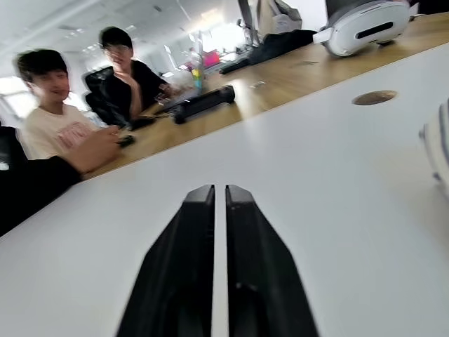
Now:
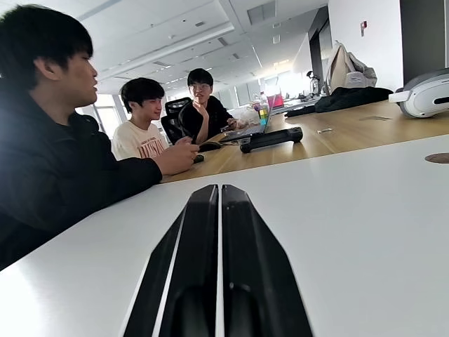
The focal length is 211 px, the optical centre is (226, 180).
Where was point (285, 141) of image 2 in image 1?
[218, 103]
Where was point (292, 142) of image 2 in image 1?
[226, 104]
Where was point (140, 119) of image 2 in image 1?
[48, 102]
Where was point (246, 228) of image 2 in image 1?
on the gripper
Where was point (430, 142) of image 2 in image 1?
[355, 83]
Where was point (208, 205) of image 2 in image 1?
on the gripper
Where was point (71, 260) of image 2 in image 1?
out of view
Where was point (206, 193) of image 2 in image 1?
on the gripper
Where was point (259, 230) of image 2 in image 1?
on the gripper
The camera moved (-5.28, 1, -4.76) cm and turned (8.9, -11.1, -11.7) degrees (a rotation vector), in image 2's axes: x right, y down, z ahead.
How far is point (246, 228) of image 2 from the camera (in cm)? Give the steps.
Same point in image 1: it moves with the camera, so can't triangulate
Estimated depth ≈ 6.3 cm
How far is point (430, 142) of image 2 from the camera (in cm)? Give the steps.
Same point in image 1: (355, 83)
Lens distortion: small
With the camera's turn undone = (355, 83) rotated by (-8.9, 11.1, 11.7) degrees = (427, 143)
Disparity in x = 427 − 430 = -3 px, too small to triangulate
Estimated depth ≈ 37.1 cm
